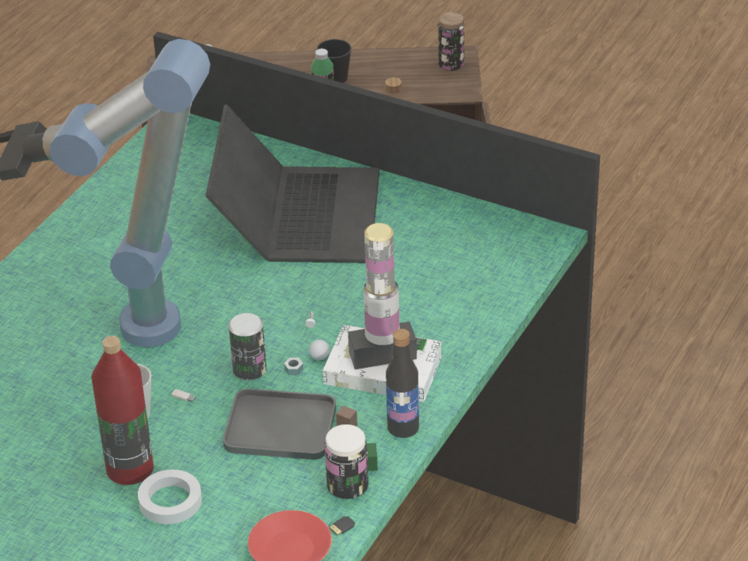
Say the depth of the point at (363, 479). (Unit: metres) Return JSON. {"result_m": 3.52}
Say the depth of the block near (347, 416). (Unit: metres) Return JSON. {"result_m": 3.65}
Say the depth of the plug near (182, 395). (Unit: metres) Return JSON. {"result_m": 3.75}
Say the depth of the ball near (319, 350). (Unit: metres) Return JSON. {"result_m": 3.81}
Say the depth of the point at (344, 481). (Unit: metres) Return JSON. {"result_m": 3.51}
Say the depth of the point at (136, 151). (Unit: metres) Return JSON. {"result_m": 4.39}
